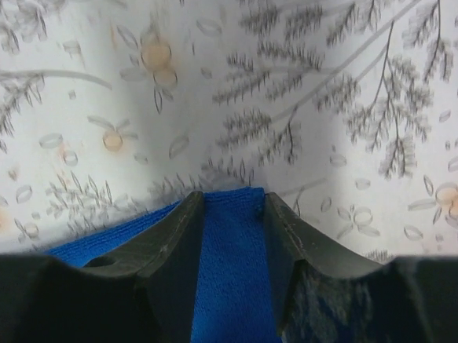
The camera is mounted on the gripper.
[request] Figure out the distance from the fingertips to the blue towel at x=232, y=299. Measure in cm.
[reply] Around 5.5 cm.
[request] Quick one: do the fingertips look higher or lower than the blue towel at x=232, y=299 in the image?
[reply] Higher.
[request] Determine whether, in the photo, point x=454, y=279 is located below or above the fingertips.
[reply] Below.
